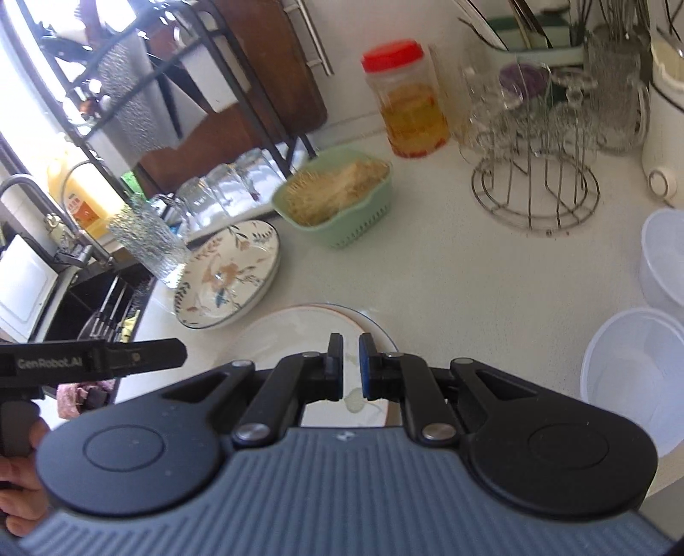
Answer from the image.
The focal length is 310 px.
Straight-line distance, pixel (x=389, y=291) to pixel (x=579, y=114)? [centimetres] about 30.8 centimetres
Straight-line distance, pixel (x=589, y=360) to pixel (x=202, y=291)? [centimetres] about 46.9 centimetres
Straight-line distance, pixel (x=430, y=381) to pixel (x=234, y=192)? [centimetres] about 51.4 centimetres
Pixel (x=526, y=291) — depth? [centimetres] about 26.2 centimetres
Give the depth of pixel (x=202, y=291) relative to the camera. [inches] about 17.1 inches
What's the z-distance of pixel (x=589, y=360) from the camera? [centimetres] about 16.3 centimetres
